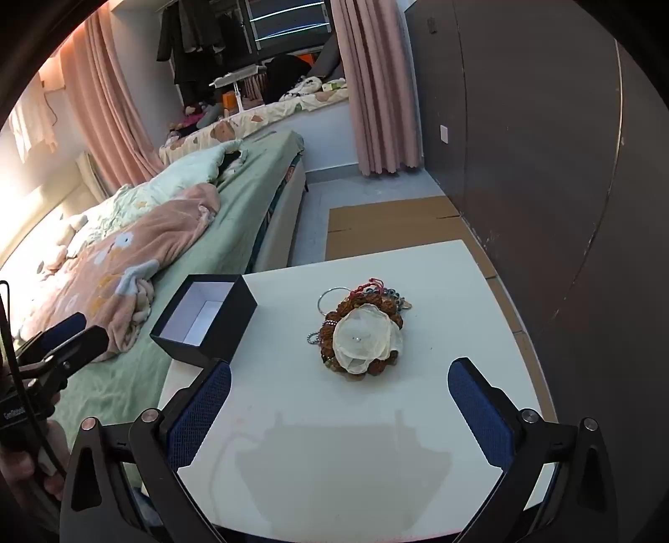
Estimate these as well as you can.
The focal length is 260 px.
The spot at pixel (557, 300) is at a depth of 20.0 inches.
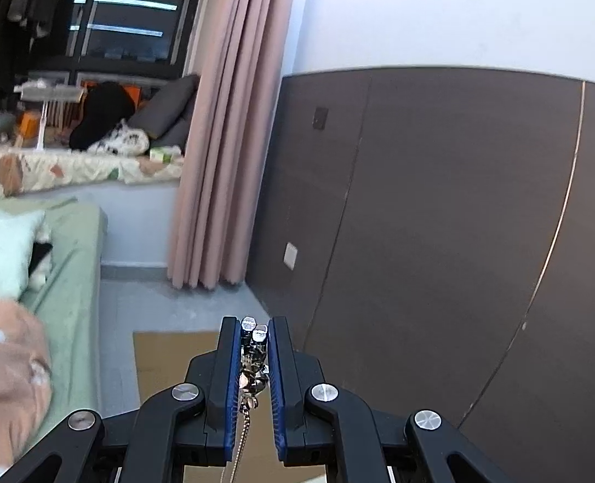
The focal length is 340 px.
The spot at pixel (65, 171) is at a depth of 51.0 inches.
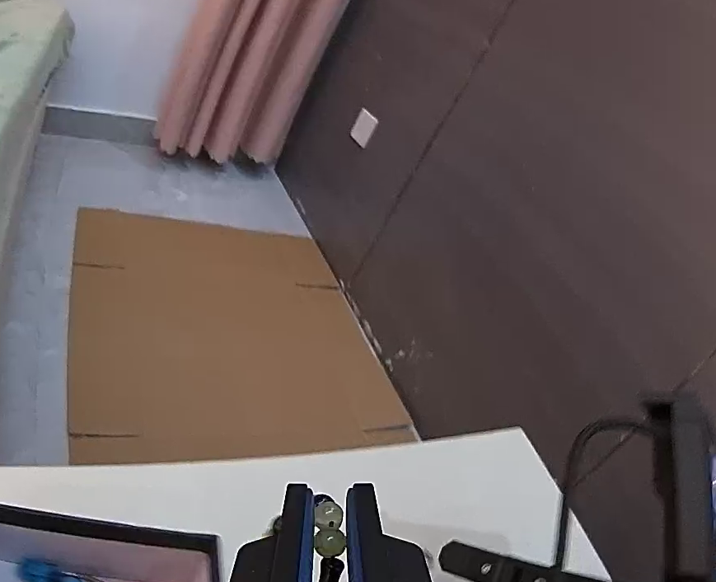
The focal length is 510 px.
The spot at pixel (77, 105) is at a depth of 54.3 inches.
